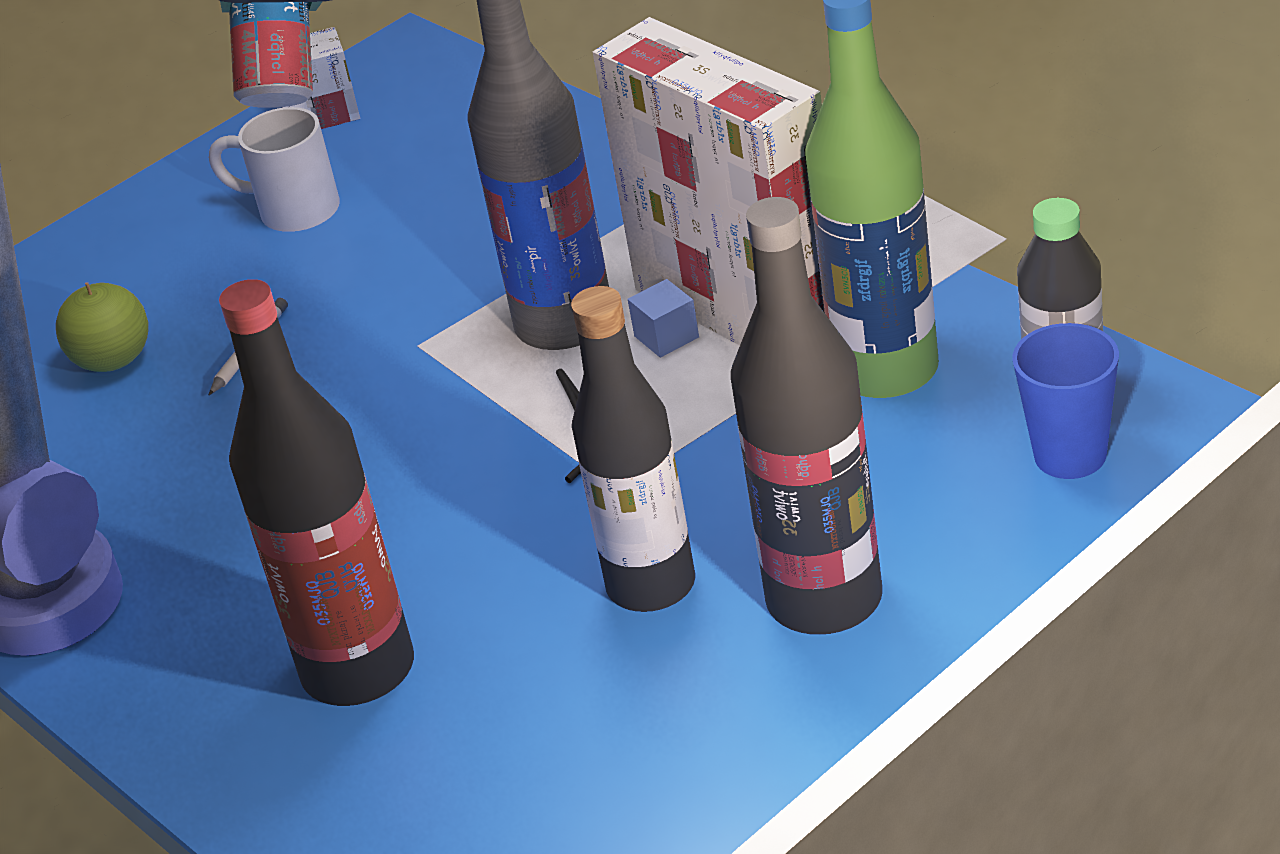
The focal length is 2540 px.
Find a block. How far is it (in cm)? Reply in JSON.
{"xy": [663, 318], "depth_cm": 183.2}
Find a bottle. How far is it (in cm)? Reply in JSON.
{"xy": [627, 464], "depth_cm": 156.8}
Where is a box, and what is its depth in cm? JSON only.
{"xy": [703, 163], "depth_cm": 175.3}
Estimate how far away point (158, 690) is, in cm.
165.8
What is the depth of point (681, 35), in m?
1.782
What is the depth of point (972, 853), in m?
1.358
